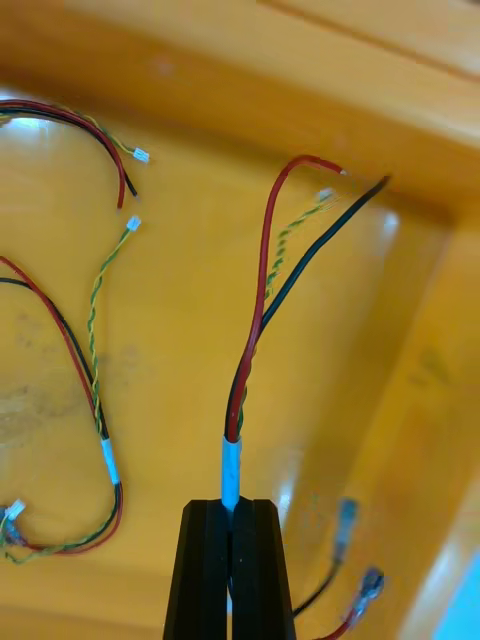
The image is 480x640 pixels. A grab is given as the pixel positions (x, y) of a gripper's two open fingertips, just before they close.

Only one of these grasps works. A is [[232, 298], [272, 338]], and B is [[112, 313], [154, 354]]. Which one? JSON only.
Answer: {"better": "A", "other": "misses"}

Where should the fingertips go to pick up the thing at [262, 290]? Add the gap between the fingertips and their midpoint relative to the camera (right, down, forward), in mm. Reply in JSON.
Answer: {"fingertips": [[226, 298], [278, 337]], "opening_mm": 27, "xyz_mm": [9, -1, 156]}

